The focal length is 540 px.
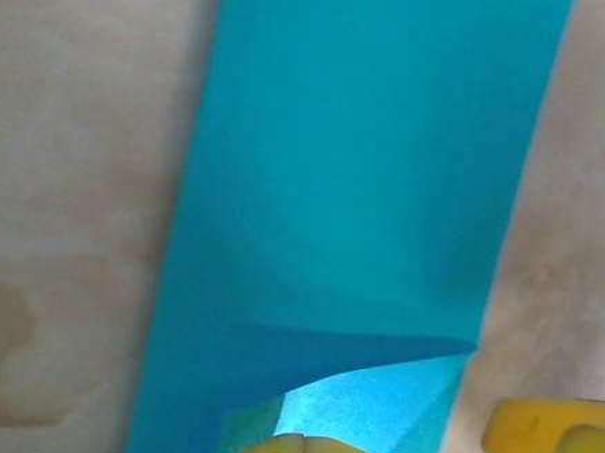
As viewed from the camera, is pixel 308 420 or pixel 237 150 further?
pixel 308 420

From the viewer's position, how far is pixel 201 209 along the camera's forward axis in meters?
0.094

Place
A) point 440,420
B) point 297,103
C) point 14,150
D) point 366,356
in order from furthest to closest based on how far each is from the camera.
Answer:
point 440,420 → point 366,356 → point 297,103 → point 14,150

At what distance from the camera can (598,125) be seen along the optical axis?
0.167m

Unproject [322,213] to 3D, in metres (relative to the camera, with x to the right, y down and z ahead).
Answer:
(0.004, -0.002, 0.109)

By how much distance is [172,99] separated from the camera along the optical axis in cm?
8.8

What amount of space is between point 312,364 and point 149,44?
0.070 meters

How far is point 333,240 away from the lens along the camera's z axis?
11.2 cm

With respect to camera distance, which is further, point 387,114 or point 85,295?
point 387,114

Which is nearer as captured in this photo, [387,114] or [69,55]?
[69,55]

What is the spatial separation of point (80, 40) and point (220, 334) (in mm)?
54

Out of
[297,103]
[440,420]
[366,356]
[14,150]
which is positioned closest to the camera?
[14,150]

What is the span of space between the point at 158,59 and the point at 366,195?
0.050m

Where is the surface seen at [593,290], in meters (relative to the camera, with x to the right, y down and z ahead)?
(0.102, 0.022, 0.188)

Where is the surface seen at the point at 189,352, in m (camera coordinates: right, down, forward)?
(-0.021, 0.023, 0.097)

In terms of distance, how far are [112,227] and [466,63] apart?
0.087 m

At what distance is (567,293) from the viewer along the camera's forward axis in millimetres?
178

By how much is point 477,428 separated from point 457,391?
0.074 feet

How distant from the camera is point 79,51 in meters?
0.079

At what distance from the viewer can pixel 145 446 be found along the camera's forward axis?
0.096 metres

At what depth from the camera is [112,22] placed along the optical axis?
0.266ft

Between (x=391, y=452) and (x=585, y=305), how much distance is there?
0.095 metres

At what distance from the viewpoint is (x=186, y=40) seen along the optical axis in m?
0.088
